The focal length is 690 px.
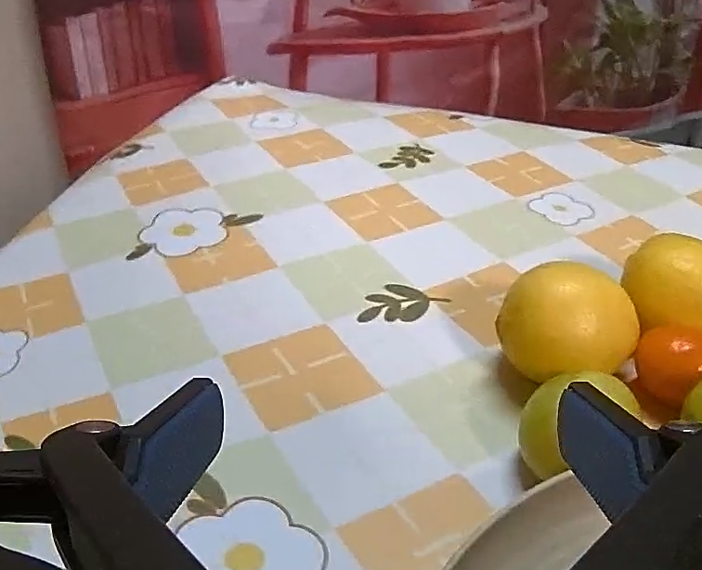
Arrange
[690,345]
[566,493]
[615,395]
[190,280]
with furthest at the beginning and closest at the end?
[190,280], [690,345], [615,395], [566,493]

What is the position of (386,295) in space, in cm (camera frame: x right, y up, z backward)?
(1.9, -0.6, -36.3)

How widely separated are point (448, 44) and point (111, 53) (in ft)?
1.561

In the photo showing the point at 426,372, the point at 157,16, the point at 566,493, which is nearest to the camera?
the point at 566,493

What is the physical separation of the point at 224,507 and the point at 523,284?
152 mm

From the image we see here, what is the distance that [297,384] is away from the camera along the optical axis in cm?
31.1

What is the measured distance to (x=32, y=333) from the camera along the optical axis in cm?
33.8

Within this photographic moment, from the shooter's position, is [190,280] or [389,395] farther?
[190,280]

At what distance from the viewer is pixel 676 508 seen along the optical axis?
2.99 inches

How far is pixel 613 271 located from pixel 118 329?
0.885ft

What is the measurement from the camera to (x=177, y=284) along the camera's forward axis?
1.222ft

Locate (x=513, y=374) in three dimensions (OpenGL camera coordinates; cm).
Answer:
(7.4, -4.2, -31.2)

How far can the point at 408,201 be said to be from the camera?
441 mm

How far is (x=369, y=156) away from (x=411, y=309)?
0.589ft

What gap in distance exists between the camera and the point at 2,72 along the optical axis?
3.137 ft

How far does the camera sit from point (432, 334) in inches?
13.24

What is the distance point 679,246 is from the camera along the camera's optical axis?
0.300m

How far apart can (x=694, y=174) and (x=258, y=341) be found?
0.349 meters

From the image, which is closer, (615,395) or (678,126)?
(615,395)

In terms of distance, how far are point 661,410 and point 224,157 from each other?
34.9 cm

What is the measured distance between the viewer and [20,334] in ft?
1.103

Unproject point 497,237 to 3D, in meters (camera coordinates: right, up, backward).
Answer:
(0.087, 0.028, -0.408)
